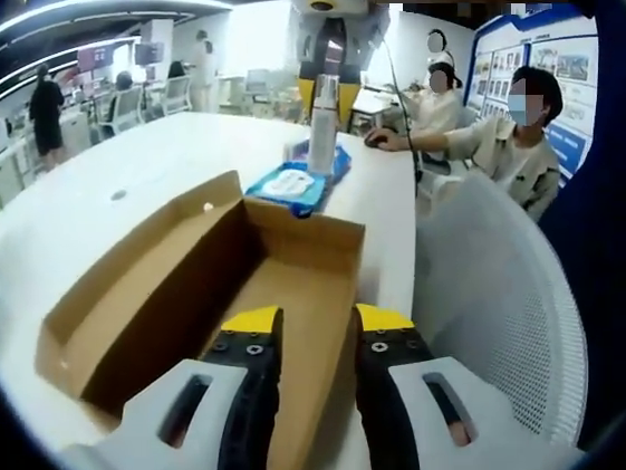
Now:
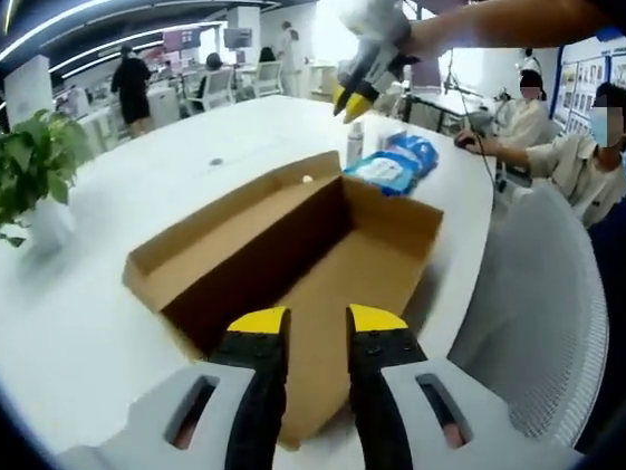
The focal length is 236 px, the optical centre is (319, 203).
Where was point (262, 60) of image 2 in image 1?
[172, 76]
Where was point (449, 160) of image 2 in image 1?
[362, 161]
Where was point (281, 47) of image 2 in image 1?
[194, 60]
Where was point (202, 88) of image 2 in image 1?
[112, 110]
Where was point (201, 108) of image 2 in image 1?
[111, 132]
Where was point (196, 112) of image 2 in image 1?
[107, 137]
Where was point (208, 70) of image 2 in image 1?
[118, 90]
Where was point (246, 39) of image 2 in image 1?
[156, 54]
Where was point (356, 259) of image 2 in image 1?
[275, 290]
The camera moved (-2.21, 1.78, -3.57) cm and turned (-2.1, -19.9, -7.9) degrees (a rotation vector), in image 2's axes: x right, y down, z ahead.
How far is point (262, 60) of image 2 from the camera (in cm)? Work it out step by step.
In image 1: (172, 76)
Lens distortion: too large to triangulate
Depth by eye ~ 275.7 cm
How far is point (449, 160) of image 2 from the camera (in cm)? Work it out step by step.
In image 1: (362, 161)
Lens distortion: too large to triangulate
Depth by eye ~ 61.1 cm
